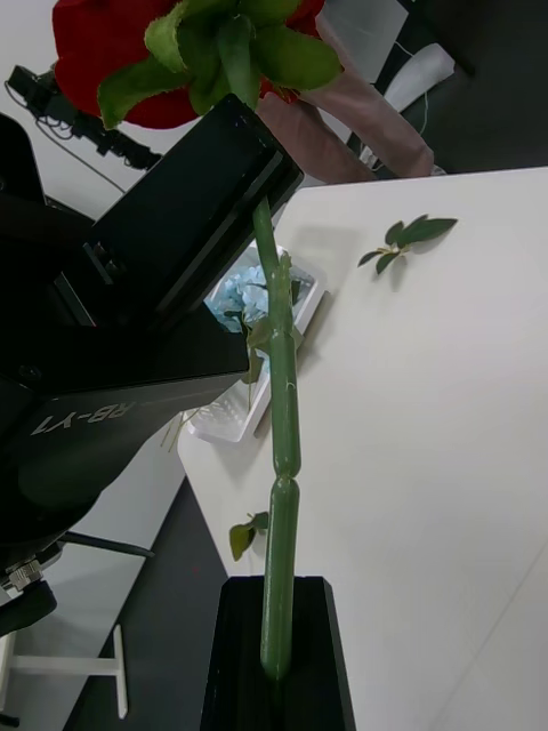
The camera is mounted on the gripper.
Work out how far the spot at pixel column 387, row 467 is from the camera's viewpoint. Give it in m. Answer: Around 0.55 meters.
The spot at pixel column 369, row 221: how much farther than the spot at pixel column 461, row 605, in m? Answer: Around 0.36 meters.
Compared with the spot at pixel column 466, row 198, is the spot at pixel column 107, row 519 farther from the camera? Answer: Yes.
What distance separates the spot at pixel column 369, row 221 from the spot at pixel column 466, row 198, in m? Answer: Around 0.20 meters.
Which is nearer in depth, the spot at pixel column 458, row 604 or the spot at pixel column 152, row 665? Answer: The spot at pixel column 458, row 604.
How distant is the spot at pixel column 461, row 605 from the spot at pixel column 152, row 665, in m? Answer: Around 2.65 meters.
